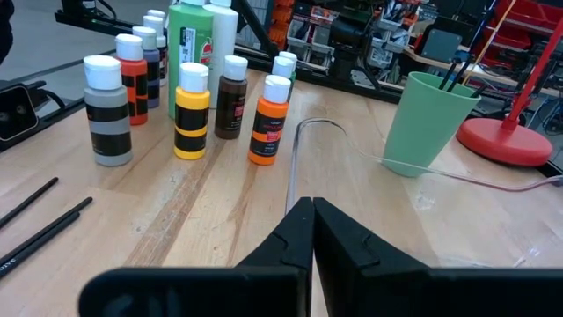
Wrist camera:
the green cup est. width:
7 centimetres
